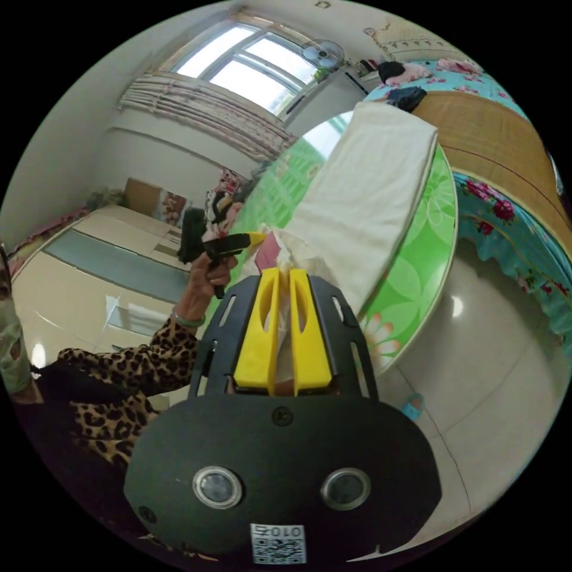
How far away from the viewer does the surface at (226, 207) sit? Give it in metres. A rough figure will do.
I'd say 1.79 m.
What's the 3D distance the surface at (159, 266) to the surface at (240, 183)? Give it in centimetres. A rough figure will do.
Best guess: 157 cm.
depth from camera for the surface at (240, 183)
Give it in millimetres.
That's 1987 mm.
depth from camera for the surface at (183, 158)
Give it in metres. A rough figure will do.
I'd say 1.54 m.
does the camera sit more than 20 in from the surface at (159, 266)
yes
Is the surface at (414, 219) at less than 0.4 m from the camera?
yes
